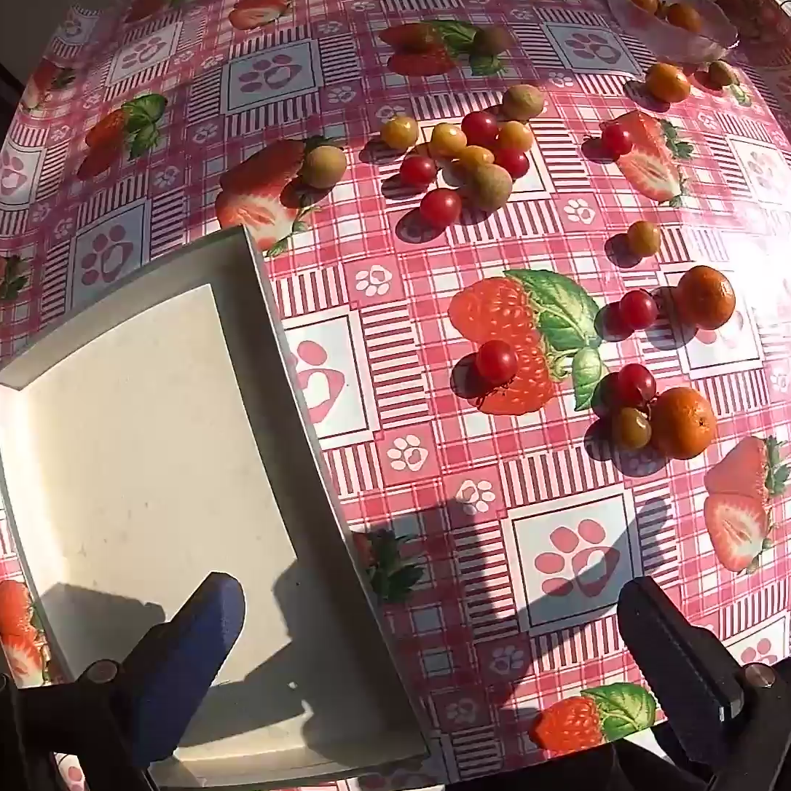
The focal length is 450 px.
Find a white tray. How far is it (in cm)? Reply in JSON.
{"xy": [159, 458], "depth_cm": 22.3}
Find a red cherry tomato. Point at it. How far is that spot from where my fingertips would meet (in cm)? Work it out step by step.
Where the fingertips would meet: at (426, 564), depth ≈ 13.1 cm
Red cherry tomato: at (494, 359), depth ≈ 21.6 cm
Forward = object depth − fingertip depth = 21.6 − 13.1 = 8.5 cm
Right of the fingertips ≈ 3.3 cm
Down from the fingertips ≈ -7.8 cm
Distance = √(forward² + right² + down²) = √(8.5² + 3.3² + (-7.8)²) = 12.0 cm
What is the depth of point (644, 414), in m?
0.219
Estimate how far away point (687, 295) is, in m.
0.214
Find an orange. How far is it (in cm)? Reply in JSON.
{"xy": [680, 415], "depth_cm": 20.4}
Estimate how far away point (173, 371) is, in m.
0.225
